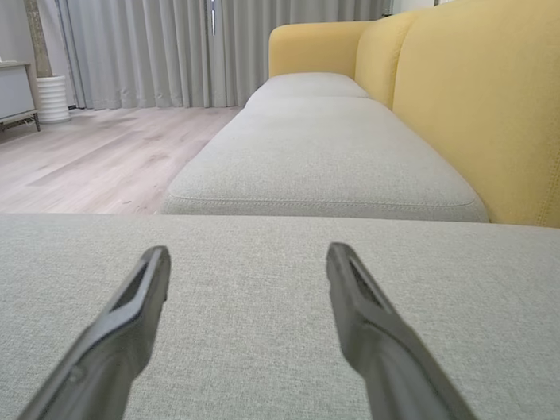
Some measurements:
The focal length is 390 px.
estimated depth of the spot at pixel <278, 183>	67.4 centimeters
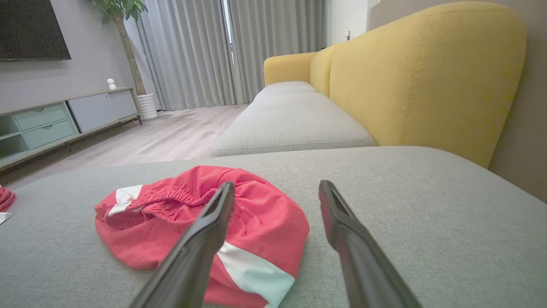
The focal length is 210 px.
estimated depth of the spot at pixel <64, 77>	215.3 centimeters
